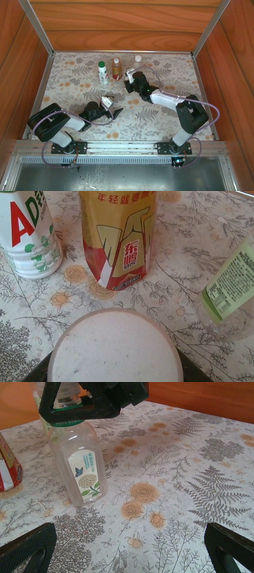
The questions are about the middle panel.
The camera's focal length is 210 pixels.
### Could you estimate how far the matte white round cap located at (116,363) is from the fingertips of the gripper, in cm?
2.2cm

